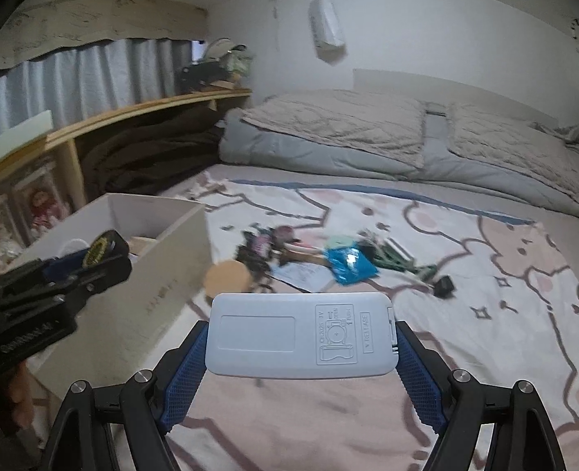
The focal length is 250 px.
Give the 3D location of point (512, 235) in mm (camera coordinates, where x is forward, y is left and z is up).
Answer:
(406, -503, 14)

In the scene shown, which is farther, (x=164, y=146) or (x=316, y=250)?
(x=164, y=146)

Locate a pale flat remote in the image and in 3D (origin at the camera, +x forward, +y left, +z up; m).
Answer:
[300,336], at (0.096, -0.004, -0.040)

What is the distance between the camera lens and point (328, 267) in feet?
1.232

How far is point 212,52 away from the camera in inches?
39.01

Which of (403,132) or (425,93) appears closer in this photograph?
(403,132)

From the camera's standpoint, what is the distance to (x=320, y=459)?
142 mm

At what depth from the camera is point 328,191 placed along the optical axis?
58.0 centimetres

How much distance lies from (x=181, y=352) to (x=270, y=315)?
0.041 m

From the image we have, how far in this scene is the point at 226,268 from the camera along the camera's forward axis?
351 millimetres

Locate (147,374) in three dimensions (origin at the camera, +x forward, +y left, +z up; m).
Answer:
(0.065, 0.048, -0.045)

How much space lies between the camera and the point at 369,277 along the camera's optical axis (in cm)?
34.9

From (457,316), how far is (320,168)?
674mm

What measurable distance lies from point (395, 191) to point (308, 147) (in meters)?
0.392

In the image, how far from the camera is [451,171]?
710 mm

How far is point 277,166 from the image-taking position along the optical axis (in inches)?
35.32

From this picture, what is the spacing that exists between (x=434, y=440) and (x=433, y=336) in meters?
0.126

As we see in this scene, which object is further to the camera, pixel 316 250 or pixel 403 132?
pixel 403 132
